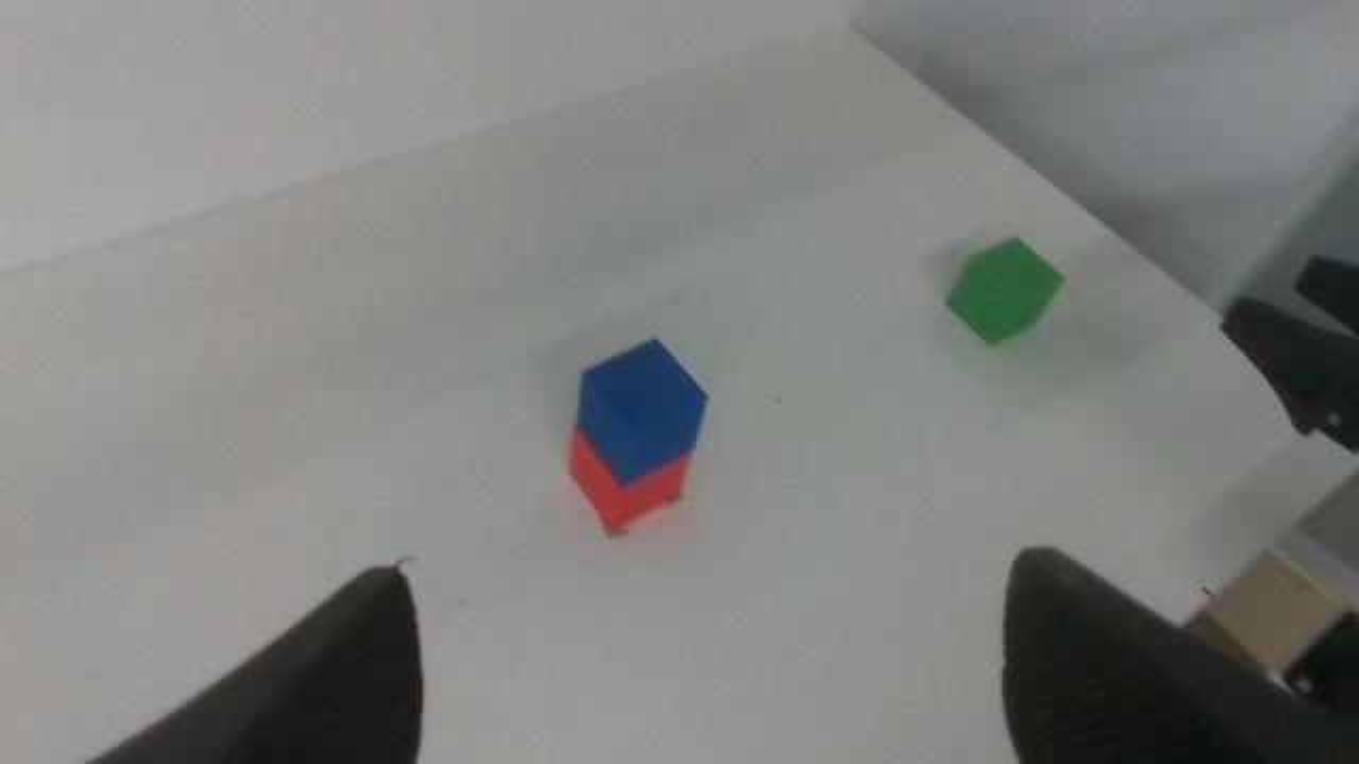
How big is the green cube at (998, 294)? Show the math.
Physical size ≈ 6.6 cm
Endpoints: (970, 325), (1036, 255)
Size in pixels = √((1036 − 970)² + (325 − 255)²) = 96 px
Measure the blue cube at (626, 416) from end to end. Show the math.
Physical size ≈ 6.9 cm
Endpoints: (586, 438), (693, 381)
Size in pixels = √((693 − 586)² + (438 − 381)²) = 121 px
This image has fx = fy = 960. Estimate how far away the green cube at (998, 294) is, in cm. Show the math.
Depth = focal length × physical size ÷ size in pixels = 960 × 6.6 ÷ 96 = 66.0 cm
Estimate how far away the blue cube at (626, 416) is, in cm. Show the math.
Depth = focal length × physical size ÷ size in pixels = 960 × 6.9 ÷ 121 = 54.7 cm
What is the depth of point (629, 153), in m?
0.808
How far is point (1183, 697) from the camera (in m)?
0.082
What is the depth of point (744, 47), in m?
0.914
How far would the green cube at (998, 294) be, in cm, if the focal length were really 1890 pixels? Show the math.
Depth = focal length × physical size ÷ size in pixels = 1890 × 6.6 ÷ 96 = 129.9 cm
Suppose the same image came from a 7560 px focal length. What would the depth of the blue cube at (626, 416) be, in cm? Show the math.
Depth = focal length × physical size ÷ size in pixels = 7560 × 6.9 ÷ 121 = 431.1 cm
